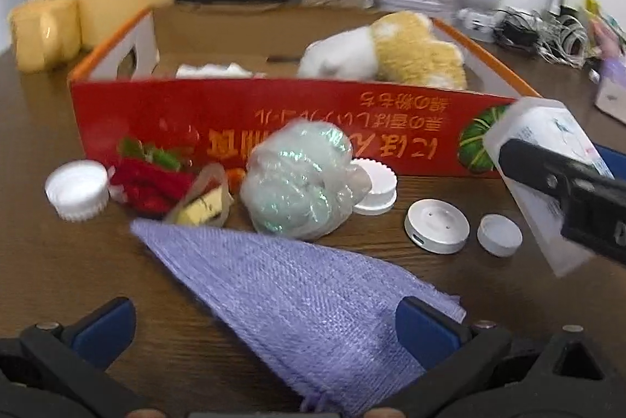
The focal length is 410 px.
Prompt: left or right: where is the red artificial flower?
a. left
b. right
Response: a.

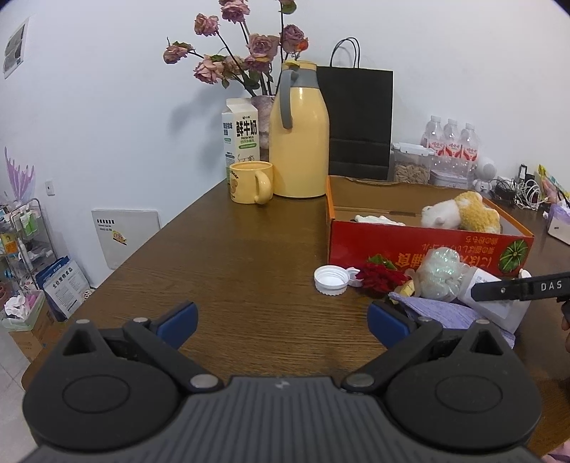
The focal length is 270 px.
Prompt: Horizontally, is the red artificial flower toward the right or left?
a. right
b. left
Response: a.

